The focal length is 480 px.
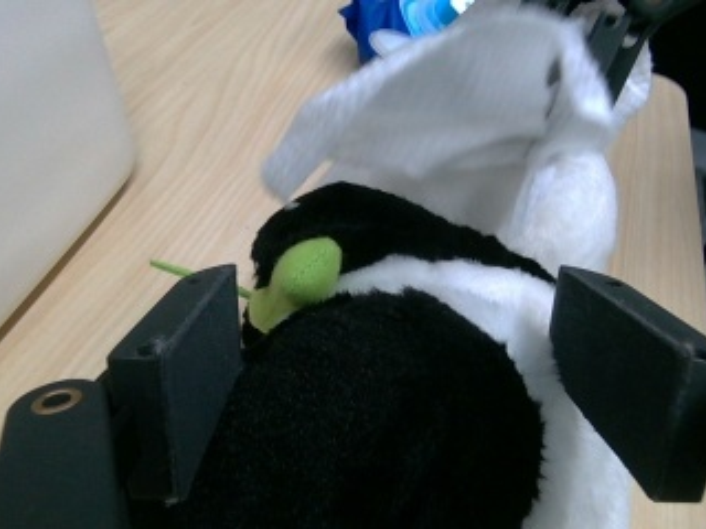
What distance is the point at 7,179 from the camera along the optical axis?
0.204 m

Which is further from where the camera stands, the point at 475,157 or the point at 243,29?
the point at 243,29

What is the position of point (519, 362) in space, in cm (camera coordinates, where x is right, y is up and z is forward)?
(3.5, -2.1, 10.1)

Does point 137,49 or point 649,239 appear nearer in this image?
point 649,239

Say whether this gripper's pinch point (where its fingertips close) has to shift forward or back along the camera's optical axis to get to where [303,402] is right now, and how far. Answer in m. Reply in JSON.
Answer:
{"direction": "back", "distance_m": 0.025}

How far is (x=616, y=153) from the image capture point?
365mm

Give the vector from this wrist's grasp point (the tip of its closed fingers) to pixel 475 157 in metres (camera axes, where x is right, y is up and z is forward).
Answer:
(0.028, 0.040, 0.033)

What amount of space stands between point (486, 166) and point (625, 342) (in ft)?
0.271

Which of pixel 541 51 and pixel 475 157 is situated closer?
pixel 541 51

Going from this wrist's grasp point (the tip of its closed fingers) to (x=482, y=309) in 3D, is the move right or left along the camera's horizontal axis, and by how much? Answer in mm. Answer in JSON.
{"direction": "right", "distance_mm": 19}

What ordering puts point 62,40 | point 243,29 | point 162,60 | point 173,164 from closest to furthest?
point 62,40 < point 173,164 < point 162,60 < point 243,29

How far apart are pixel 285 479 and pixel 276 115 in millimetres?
313

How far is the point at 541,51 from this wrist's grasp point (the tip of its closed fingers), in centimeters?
7.0

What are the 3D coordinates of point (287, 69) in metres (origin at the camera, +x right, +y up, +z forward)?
(-0.053, 0.158, 0.388)

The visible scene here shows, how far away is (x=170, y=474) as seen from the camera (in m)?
0.068

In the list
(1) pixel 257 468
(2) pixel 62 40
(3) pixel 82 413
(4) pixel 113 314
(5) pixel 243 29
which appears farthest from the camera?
(5) pixel 243 29

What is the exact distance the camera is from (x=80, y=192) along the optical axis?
0.828 ft

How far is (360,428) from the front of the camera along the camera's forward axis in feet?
0.285

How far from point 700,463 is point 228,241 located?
0.822 ft

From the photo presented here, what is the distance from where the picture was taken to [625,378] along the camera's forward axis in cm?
7.8

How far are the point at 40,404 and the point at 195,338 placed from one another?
0.022 m

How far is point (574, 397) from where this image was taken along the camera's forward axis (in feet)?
0.305

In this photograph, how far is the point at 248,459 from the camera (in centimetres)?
8.2

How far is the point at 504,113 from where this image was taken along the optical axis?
0.436 ft

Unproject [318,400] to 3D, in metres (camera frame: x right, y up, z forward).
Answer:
(-0.006, -0.025, 0.089)

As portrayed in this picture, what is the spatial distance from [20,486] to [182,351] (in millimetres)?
26

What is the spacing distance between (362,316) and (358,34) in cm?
33.2
